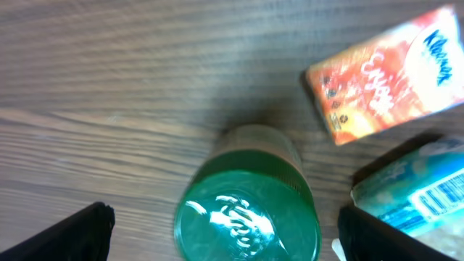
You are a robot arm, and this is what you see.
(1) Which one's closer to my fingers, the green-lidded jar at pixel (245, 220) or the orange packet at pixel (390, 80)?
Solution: the green-lidded jar
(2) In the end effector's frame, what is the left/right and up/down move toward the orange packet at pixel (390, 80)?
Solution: right by 8.9cm, up by 4.2cm
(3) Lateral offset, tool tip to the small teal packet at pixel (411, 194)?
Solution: right by 9.7cm
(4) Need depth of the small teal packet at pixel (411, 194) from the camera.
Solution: 12.4cm
